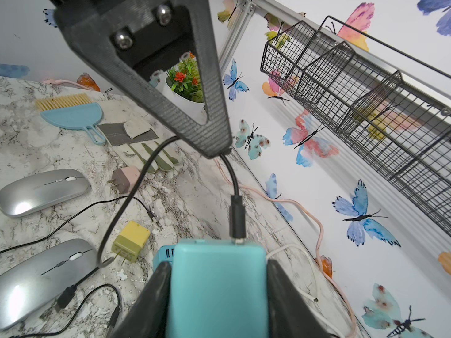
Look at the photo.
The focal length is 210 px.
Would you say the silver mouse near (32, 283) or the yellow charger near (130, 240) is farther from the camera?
The yellow charger is farther.
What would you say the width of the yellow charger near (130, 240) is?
Best guess: 41 millimetres.
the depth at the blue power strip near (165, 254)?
Depth: 322 millimetres.
